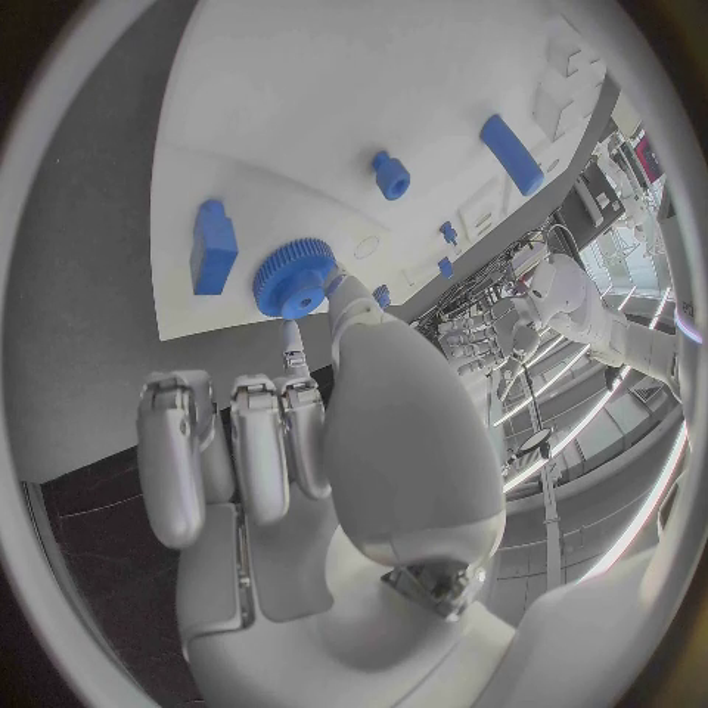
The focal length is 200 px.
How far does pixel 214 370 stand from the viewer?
0.20 m

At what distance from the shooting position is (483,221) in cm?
19.6

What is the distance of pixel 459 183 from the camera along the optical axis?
0.13 metres

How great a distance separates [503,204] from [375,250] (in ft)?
0.64

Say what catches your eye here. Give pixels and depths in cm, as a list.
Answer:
- small blue block (214, 245): 5.4 cm

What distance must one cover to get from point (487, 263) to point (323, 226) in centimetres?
65.9

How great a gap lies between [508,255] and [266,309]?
0.78m

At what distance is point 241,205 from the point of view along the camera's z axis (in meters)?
0.07

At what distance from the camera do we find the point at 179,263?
7.2cm

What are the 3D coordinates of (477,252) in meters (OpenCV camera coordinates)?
(0.279, -0.174, 0.355)

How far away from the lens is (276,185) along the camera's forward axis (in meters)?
0.07

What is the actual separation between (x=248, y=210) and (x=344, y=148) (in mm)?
47

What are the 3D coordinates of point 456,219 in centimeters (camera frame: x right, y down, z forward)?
(11.9, -11.8, 18.0)

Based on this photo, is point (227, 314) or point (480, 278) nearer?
point (227, 314)

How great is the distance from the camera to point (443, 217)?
0.547ft

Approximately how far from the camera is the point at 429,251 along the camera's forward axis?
8.88 inches

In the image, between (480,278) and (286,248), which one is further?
(480,278)

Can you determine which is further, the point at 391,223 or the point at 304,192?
the point at 391,223
